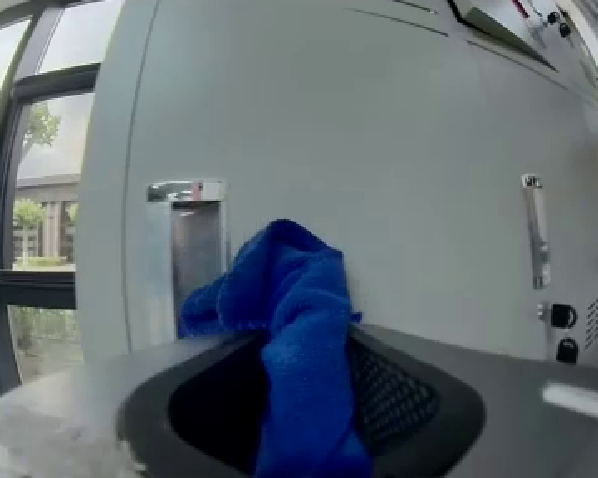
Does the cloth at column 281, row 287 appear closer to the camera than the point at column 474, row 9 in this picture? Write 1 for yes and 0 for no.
1
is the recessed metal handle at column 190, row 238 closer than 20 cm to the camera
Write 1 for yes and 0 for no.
1
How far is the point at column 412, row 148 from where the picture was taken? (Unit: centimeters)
15.7 cm
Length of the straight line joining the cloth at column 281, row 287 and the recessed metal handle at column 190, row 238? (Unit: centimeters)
5.6 cm
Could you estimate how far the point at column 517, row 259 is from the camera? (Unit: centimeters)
18.0 cm
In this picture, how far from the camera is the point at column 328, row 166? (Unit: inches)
5.6 in
